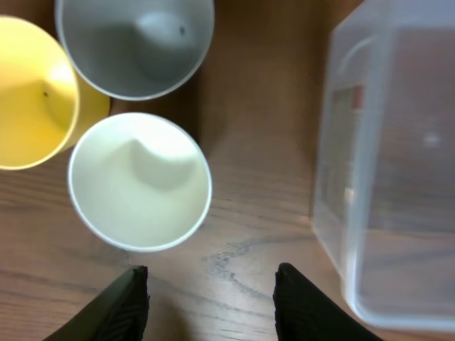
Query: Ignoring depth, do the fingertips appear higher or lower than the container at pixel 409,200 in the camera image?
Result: lower
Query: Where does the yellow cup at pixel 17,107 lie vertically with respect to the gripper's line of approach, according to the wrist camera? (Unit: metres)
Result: 0.019 m up
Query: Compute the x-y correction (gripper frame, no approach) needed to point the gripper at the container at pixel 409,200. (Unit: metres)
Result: 0.166 m right, then 0.058 m down
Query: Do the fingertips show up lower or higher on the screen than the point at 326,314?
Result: higher
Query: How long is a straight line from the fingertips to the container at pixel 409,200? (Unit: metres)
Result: 0.226 m
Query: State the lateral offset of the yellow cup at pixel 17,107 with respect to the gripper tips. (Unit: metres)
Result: 0.128 m left
